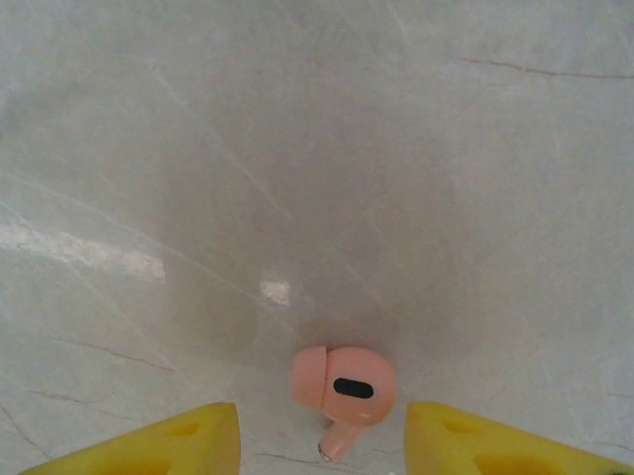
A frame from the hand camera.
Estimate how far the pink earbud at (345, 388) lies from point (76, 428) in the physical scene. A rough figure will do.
Straight line: 66 mm.
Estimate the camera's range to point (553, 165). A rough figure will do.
Roughly 85 mm from the viewpoint.
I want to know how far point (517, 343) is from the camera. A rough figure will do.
About 103 mm.
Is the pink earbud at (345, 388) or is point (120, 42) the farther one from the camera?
It's the pink earbud at (345, 388).
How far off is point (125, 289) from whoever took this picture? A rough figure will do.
Looks like 93 mm.
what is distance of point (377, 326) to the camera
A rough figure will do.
100 mm or so.
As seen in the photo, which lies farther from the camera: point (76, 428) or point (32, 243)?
Point (76, 428), I'd say.
